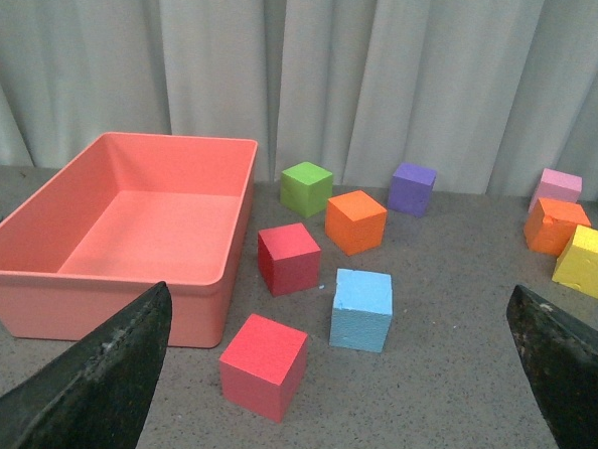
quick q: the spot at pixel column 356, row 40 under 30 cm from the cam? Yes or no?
no
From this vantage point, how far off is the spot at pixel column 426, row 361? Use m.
0.427
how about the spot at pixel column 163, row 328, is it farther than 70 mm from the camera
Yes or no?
yes
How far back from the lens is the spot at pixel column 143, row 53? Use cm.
65.1
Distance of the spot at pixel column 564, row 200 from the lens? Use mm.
652
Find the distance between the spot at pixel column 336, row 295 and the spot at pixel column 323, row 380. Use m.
0.085
